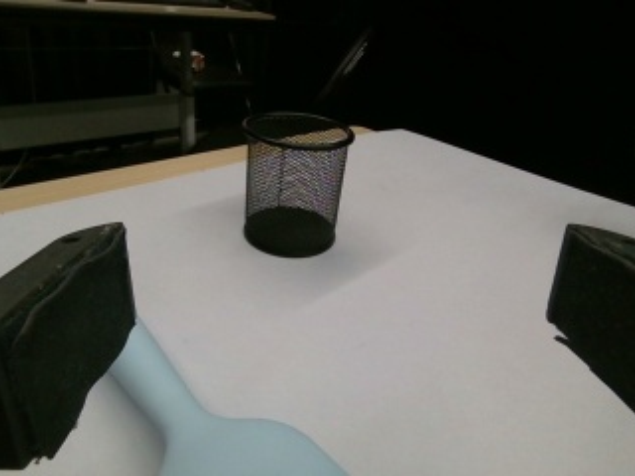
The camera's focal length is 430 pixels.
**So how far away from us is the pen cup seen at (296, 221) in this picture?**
346 mm

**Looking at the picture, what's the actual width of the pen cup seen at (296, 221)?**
77 mm

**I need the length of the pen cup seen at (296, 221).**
127 mm

